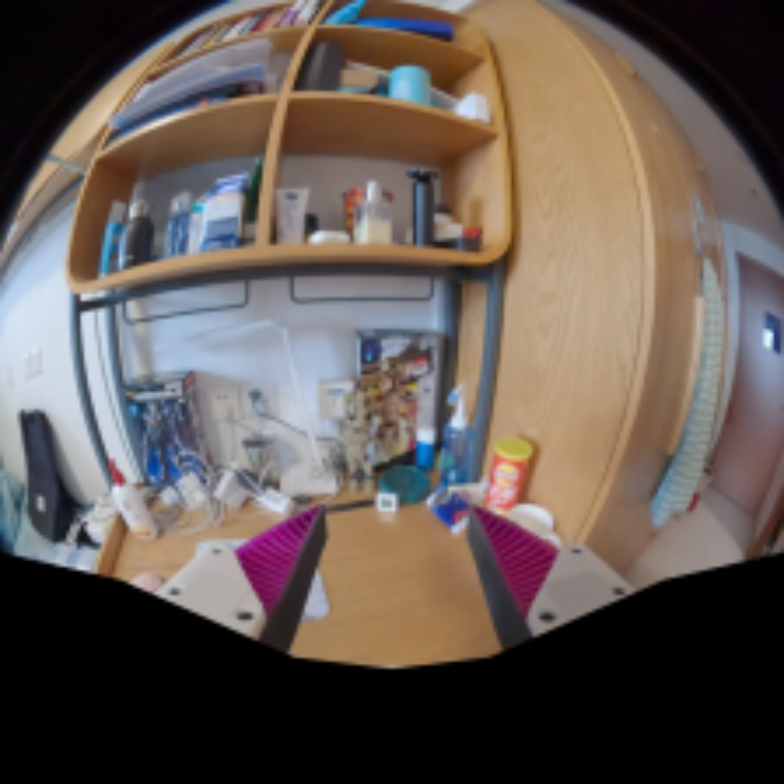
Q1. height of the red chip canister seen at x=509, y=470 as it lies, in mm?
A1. 219mm

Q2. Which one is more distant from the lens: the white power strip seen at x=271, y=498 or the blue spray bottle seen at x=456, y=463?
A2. the blue spray bottle

